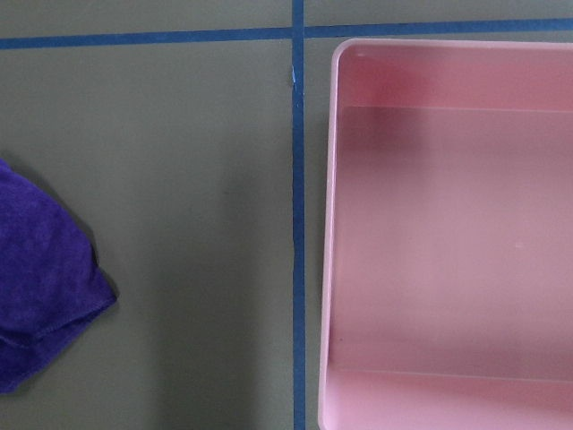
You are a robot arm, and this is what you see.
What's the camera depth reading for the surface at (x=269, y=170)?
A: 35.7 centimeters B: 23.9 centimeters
A
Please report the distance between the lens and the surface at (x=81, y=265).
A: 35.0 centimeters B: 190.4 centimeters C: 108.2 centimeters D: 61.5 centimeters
A
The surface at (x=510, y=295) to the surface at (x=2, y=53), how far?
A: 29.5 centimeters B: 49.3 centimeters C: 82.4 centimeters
B
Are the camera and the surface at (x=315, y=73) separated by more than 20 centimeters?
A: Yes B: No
A
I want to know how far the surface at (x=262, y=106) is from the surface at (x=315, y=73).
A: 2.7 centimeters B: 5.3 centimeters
B
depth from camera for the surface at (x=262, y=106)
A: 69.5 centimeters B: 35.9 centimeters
B
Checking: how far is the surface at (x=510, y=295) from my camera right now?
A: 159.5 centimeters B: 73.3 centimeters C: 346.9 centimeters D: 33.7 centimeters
D
